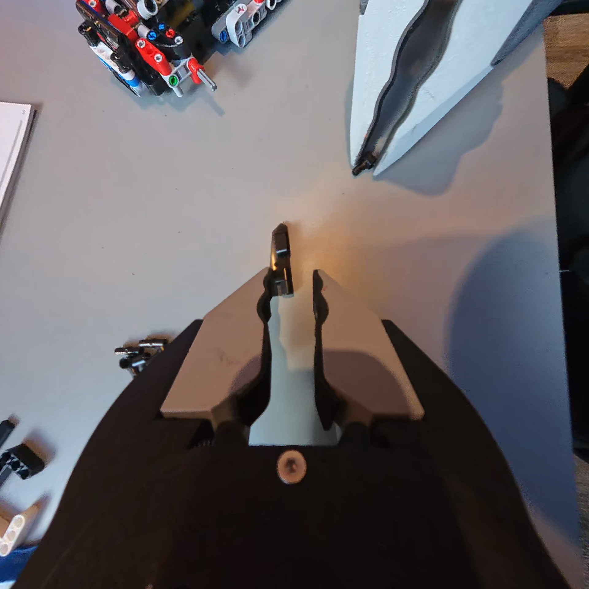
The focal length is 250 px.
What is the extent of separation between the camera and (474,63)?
4.32 inches

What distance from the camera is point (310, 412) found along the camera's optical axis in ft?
0.482

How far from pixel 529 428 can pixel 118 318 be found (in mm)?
254

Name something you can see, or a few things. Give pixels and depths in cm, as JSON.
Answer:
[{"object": "black beam", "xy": [281, 259], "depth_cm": 15.2}, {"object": "bench", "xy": [191, 207], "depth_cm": 16.7}]

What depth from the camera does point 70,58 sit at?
7.34 inches

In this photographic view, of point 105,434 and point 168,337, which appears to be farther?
point 168,337

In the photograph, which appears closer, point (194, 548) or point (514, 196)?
point (194, 548)

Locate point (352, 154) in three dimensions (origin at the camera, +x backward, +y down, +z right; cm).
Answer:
(-15.3, -8.7, 3.6)

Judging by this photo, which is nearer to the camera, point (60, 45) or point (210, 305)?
point (210, 305)

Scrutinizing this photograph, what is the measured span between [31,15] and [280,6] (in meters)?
0.197

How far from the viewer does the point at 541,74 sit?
0.158 m

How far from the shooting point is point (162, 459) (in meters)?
0.054

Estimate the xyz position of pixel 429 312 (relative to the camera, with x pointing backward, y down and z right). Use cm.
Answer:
(-14.8, 1.1, 8.1)

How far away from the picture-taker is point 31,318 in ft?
0.544

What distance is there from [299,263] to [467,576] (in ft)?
0.450

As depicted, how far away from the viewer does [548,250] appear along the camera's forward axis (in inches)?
5.75

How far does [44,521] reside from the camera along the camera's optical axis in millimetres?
150

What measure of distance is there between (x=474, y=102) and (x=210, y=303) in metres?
0.214
